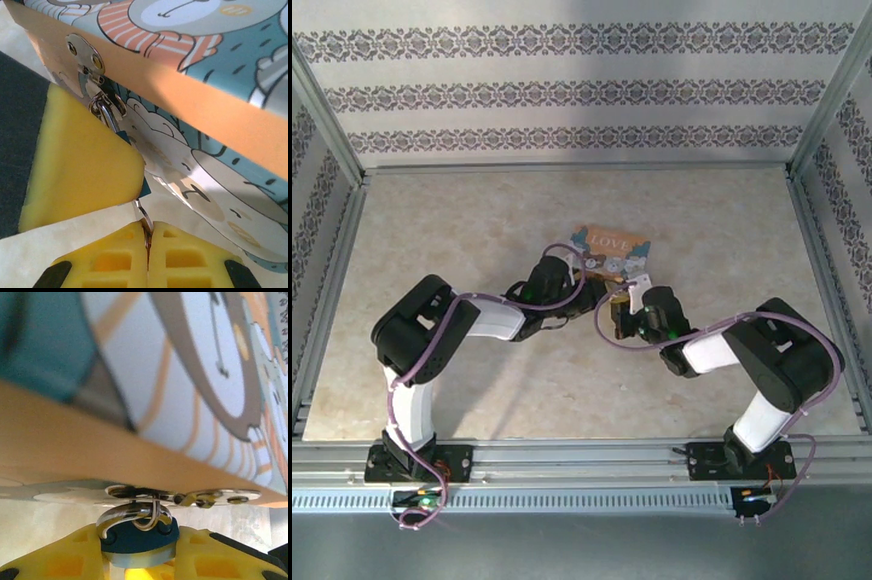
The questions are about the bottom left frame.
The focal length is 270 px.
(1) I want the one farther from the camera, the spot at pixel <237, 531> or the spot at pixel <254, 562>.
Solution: the spot at pixel <237, 531>
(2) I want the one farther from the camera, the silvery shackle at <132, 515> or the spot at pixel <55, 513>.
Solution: the spot at pixel <55, 513>
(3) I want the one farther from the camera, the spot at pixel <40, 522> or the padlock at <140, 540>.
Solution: the spot at pixel <40, 522>
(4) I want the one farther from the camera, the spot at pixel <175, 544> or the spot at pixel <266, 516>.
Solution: the spot at pixel <266, 516>
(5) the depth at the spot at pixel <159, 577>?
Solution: approximately 9.8 cm
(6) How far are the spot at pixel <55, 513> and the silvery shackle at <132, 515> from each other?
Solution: approximately 5.9 cm
